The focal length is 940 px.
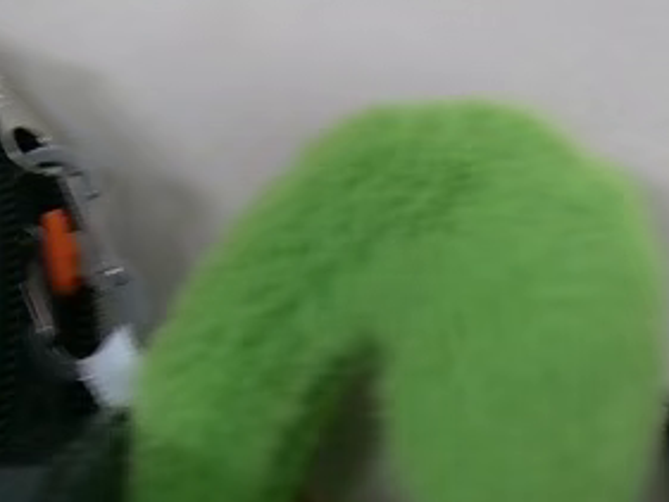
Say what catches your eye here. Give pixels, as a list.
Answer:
- green fuzzy ring [389,477]

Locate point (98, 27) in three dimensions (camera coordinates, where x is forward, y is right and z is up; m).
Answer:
(0.157, -0.039, 0.036)

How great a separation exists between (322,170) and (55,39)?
0.075 m

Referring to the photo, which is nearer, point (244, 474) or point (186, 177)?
point (244, 474)

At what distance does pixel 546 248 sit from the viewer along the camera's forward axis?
9.2 centimetres

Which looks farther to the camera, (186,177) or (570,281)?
(186,177)

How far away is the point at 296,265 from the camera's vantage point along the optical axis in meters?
0.099

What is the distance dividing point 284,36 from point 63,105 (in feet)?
0.118

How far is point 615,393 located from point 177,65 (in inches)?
3.59

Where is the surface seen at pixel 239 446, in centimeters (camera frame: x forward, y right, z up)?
(9.4, -1.0, -2.0)

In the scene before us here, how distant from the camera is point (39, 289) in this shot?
0.118 meters

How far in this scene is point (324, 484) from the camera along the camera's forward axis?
0.105 metres

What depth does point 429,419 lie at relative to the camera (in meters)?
0.088

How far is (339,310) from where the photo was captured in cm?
9.7

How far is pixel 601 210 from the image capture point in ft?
0.309

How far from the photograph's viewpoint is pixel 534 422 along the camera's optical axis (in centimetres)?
8.4

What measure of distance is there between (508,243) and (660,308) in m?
0.017
